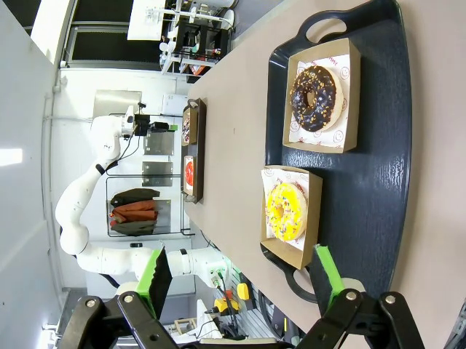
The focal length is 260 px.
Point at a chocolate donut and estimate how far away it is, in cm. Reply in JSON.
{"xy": [317, 115], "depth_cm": 33.2}
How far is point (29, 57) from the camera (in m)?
2.425
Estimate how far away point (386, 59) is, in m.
0.254
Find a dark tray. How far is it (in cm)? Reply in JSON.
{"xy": [366, 178], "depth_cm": 29.6}
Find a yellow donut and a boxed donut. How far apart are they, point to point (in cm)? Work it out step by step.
Yellow donut: pixel (287, 206), depth ≈ 39.8 cm
Boxed donut: pixel (324, 73), depth ≈ 31.4 cm
Offset in the image plane ≈ 18.6 cm
Depth offset = 39.8 - 31.4 = 8.4 cm
Straight-line distance = sqrt(offset in the image plane^2 + depth offset^2) = sqrt(18.6^2 + 8.4^2) = 20.4 cm
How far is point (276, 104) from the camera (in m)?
0.463
